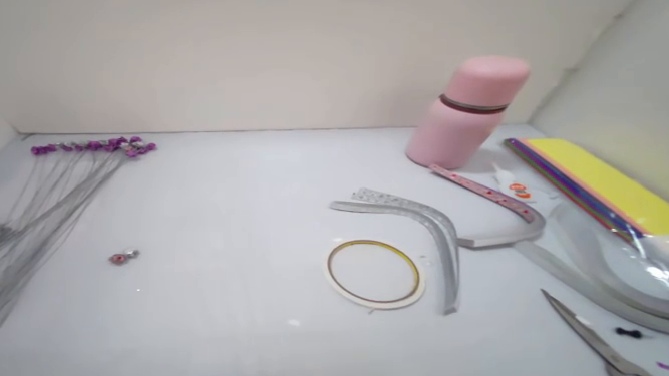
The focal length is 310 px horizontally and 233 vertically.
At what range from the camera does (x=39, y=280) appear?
224mm

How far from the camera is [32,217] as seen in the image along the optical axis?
0.886 ft

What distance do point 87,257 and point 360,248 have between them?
0.886ft

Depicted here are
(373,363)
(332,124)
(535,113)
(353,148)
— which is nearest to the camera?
(373,363)

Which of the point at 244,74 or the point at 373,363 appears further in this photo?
the point at 244,74

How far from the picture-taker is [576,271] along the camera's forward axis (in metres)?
0.357

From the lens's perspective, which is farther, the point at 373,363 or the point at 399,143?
the point at 399,143

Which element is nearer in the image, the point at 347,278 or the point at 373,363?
the point at 373,363

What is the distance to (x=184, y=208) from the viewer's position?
0.325m

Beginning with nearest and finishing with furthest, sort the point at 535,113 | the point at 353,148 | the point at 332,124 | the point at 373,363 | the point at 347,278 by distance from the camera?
the point at 373,363, the point at 347,278, the point at 353,148, the point at 332,124, the point at 535,113

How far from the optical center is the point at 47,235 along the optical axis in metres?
0.259

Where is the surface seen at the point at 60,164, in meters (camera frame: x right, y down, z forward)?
(-0.361, -0.043, 0.340)

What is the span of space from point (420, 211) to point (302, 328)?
212 mm

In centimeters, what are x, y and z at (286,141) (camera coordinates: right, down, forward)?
(-7.2, -9.3, 46.8)

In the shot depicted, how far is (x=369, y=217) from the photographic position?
1.194 ft

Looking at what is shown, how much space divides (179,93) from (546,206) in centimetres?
55.7

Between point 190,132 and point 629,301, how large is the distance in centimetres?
53.9

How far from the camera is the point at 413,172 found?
44.7cm

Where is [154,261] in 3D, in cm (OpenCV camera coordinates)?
(-17.0, 9.5, 26.7)

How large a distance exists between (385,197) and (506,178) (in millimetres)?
168

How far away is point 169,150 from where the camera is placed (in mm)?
406

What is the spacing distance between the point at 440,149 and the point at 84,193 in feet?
1.459

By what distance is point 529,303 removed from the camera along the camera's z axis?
1.049ft
